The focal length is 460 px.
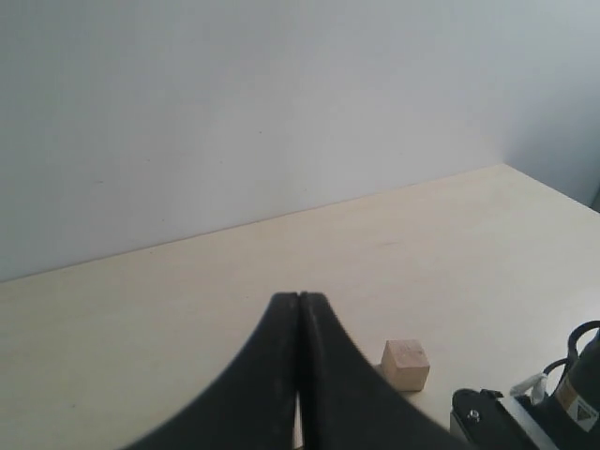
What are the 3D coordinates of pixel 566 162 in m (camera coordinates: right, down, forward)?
(0.689, -0.106, 1.196)

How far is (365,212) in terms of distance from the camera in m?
0.83

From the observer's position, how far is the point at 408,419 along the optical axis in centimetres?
6.6

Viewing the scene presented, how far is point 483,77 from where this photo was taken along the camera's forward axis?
2.825ft

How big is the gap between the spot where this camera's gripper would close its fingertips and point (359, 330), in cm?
49.5

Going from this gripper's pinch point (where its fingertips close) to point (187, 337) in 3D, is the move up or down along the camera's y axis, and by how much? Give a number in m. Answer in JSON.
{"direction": "down", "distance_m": 0.129}

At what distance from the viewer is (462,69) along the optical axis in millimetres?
824

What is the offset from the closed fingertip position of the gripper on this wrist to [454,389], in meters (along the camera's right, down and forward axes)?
(0.175, 0.178, 0.408)

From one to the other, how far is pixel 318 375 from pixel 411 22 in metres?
0.72

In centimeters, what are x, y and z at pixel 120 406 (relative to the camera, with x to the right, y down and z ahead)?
(-18.1, 20.6, 47.5)

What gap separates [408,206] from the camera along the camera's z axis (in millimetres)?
861

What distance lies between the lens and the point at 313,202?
2.687 ft

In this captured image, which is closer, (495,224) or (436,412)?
(436,412)

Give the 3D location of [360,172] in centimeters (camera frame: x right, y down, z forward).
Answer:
(11.3, -5.7, 83.7)

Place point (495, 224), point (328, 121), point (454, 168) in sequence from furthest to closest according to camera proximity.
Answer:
point (454, 168) → point (495, 224) → point (328, 121)

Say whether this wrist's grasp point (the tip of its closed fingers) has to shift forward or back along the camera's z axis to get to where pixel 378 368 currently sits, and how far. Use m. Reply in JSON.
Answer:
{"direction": "forward", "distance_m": 0.423}

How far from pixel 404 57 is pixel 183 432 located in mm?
756

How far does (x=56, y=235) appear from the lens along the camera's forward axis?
0.61 metres

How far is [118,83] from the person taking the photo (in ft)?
1.80

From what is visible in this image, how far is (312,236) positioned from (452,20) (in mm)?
416

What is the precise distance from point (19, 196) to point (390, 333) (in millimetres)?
488

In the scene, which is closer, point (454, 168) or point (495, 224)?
point (495, 224)

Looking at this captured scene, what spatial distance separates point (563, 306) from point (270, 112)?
50.3cm

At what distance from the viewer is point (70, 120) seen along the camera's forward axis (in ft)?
1.79

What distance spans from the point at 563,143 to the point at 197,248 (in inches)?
36.97

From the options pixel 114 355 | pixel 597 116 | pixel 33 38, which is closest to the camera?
pixel 33 38

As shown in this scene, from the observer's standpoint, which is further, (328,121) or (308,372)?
(328,121)
